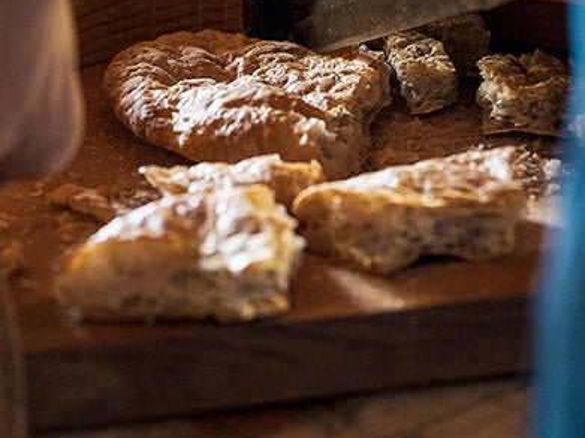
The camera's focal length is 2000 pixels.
Can you tell me whether the wooden tray or the piece of bread at pixel [247, 99] is closer to the camera?
Answer: wooden tray
The piece of bread at pixel [247, 99]: how long, in centimeters? Digits only.
Answer: 17.3
